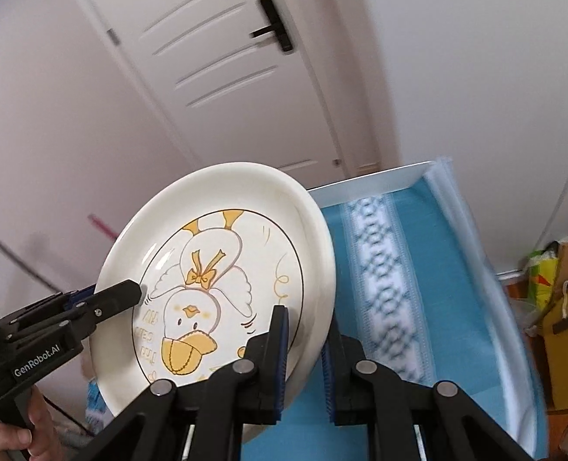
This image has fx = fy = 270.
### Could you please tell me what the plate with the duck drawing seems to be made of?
Glazed ceramic, by the look of it

### Need depth of the patterned runner at pixel column 388, row 282 from the camera. Use a full sentence.
Looking through the camera, the patterned runner at pixel column 388, row 282 is about 0.304 m away.

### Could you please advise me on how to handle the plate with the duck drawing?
Please keep a firm but gentle hold on its rim and lower it slowly so that it doesn't chip.

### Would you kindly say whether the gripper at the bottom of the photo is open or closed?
Closed on an object's edge

